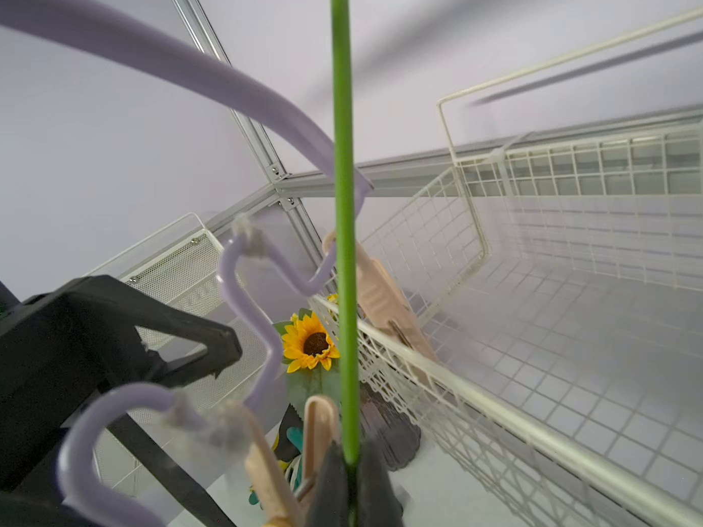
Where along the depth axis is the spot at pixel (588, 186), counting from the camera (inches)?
Around 7.7 in
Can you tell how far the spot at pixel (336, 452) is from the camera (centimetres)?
Around 8.8 cm
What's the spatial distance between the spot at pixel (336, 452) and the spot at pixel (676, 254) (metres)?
Around 0.231 m
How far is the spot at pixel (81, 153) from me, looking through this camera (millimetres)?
Around 539 mm
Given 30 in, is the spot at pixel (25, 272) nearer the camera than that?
Yes
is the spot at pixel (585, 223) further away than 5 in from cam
Yes
